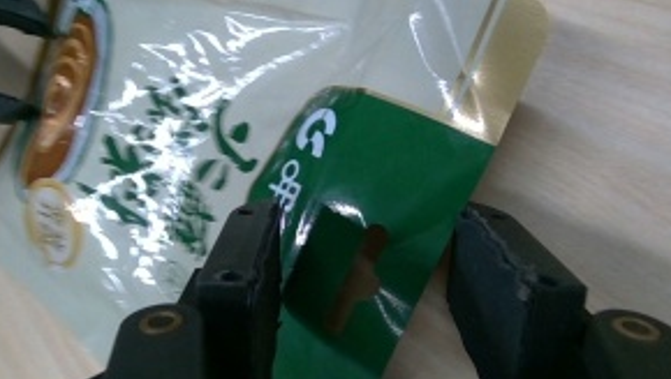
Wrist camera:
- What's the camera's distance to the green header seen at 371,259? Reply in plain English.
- Relative to the camera, the green header seen at 371,259 sits at a depth of 115 millimeters.
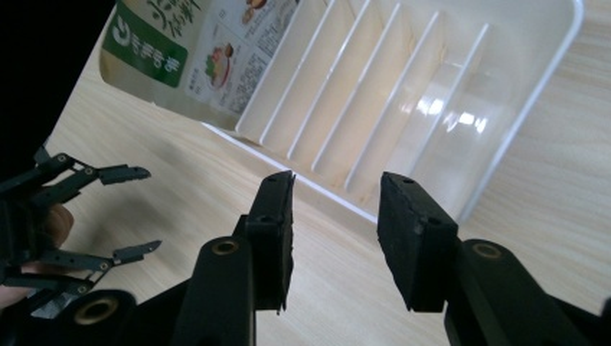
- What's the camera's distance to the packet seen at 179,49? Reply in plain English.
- Relative to the camera, the packet seen at 179,49 sits at a depth of 167 millimeters.
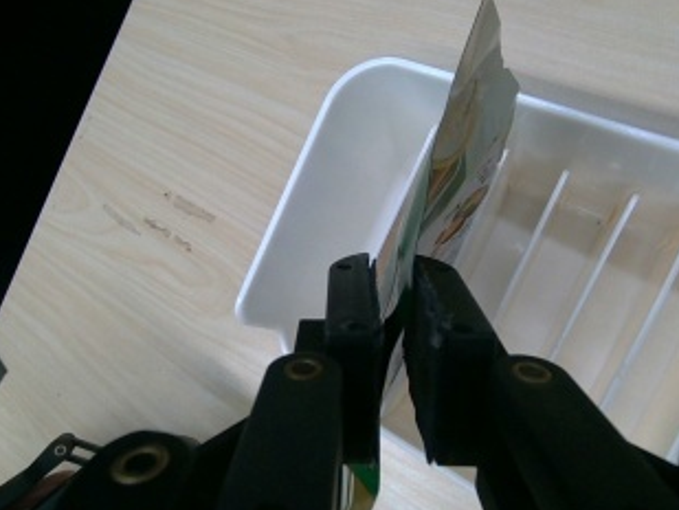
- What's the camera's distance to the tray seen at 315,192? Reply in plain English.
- Relative to the camera, the tray seen at 315,192 sits at a depth of 209 millimeters.
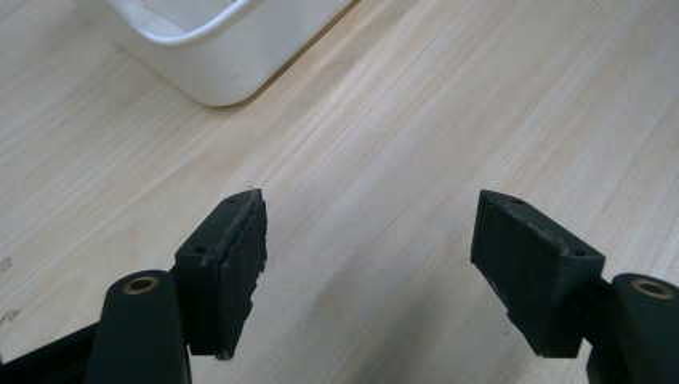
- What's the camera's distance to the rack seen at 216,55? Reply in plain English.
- Relative to the camera, the rack seen at 216,55 sits at a depth of 144 millimeters.
